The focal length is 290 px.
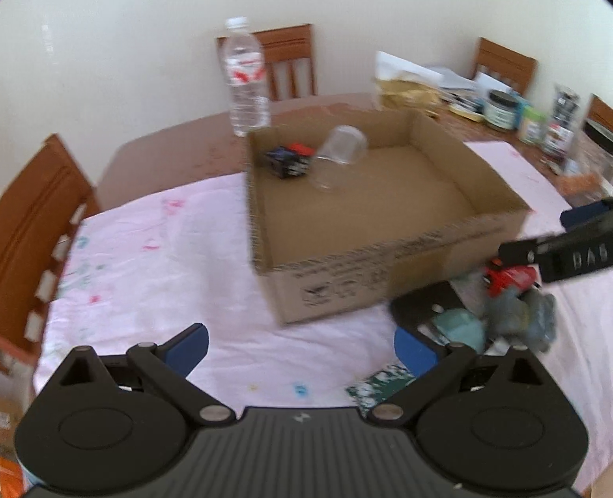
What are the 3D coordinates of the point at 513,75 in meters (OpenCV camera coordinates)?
(0.962, -0.813, 0.929)

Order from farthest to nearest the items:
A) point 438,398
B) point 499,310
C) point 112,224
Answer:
point 112,224
point 499,310
point 438,398

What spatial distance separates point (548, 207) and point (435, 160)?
199mm

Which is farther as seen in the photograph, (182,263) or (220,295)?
(182,263)

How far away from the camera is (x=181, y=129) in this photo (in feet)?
1.854

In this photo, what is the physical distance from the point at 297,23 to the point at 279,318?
4.068 feet

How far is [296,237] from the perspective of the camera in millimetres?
299

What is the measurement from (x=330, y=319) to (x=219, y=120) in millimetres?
515

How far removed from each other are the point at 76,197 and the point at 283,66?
0.973 meters

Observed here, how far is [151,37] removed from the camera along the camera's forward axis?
0.837 meters

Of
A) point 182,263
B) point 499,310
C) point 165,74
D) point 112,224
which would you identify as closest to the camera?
point 499,310

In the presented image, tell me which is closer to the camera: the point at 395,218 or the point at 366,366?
the point at 366,366

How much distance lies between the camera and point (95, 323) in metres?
0.250

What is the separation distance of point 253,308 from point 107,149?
135.5 centimetres

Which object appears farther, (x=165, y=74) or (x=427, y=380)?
(x=165, y=74)

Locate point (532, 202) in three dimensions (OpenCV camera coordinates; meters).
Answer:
(0.334, -0.070, 0.335)

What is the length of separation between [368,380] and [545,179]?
0.477 meters

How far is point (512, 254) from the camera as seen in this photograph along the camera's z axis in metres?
0.158

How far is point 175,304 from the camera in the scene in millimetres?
263

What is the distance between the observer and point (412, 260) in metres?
0.217

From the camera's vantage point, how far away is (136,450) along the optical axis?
0.040m

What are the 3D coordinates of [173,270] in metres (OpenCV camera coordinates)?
(-0.142, 0.023, 0.293)

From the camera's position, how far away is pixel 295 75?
1097 millimetres
